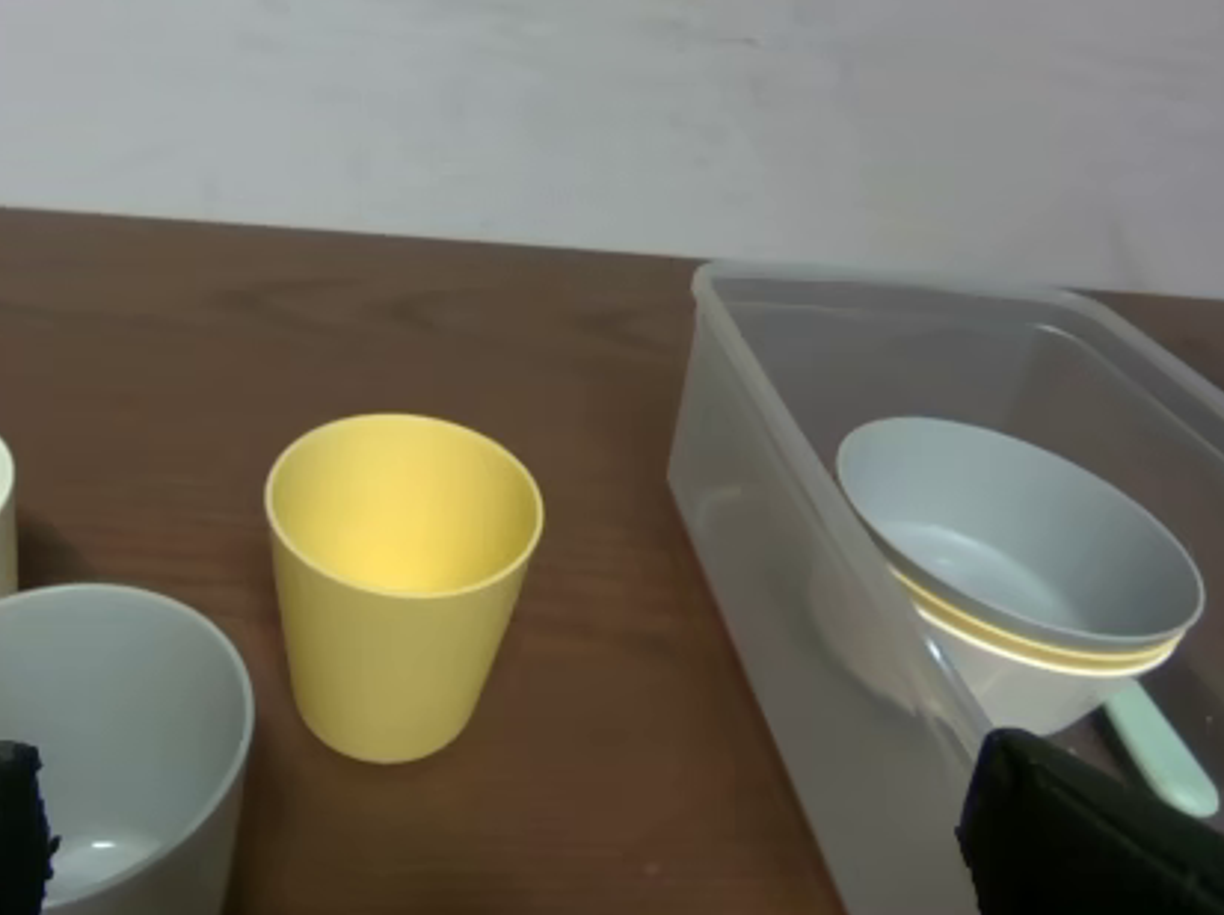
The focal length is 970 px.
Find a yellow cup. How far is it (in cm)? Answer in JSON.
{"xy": [404, 504], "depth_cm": 30.2}
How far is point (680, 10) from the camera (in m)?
0.541
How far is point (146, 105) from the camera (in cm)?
54.3
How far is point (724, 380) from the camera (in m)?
0.334
